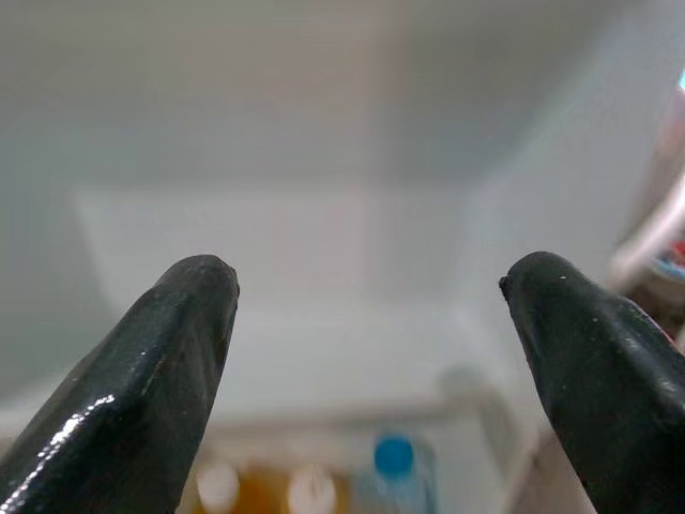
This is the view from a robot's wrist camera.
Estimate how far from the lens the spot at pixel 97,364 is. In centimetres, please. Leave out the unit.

6.0

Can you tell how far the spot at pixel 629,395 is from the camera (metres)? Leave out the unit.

0.062

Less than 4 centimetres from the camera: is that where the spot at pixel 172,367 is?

No

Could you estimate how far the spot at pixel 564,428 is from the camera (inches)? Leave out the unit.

3.1

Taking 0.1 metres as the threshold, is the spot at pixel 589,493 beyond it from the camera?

No

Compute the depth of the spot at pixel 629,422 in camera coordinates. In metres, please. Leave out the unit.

0.062

